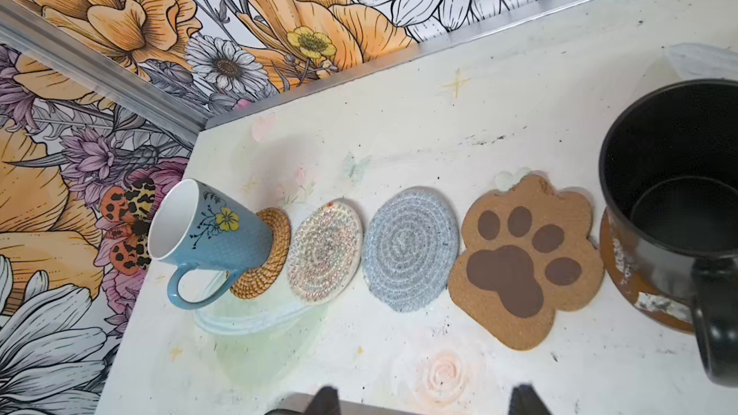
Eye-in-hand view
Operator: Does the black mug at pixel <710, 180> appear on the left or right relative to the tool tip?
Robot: right
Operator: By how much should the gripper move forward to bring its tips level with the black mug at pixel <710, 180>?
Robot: around 15 cm
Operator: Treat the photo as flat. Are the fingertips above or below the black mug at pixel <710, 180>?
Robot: below
